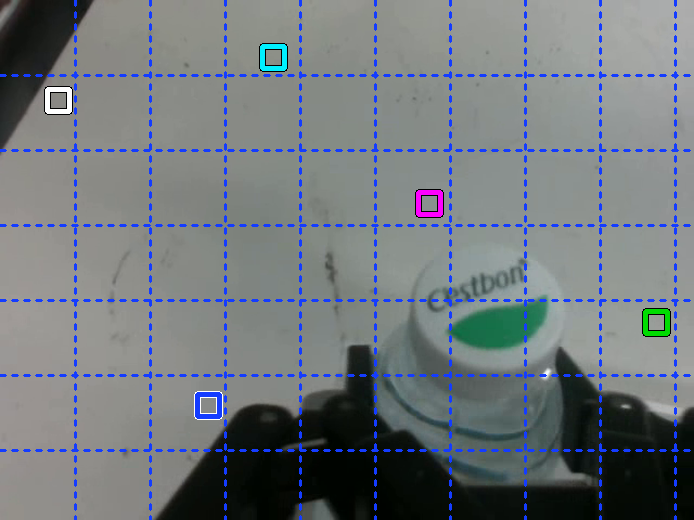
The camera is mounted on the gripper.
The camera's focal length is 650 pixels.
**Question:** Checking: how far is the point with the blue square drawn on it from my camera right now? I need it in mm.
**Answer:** About 320 millimeters.

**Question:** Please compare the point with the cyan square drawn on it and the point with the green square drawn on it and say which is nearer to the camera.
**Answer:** The point with the green square drawn on it.

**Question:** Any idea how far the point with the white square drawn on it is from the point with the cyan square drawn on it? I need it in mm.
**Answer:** About 141 millimeters.

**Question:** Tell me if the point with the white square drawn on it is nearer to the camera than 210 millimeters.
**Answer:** No.

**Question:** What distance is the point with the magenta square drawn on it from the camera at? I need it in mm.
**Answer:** About 382 millimeters.

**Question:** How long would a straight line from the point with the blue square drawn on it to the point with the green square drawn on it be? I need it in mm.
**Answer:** About 232 millimeters.

